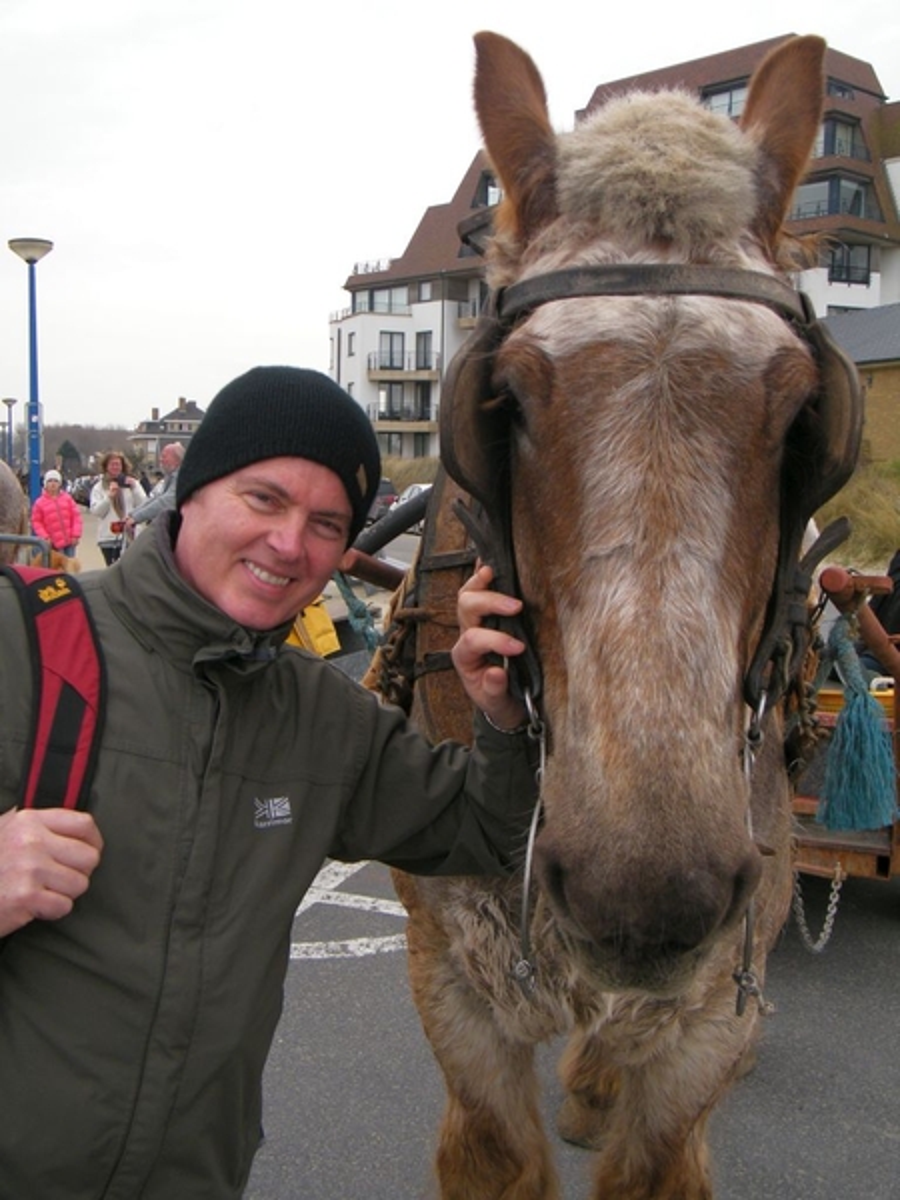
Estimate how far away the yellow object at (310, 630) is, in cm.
585.5
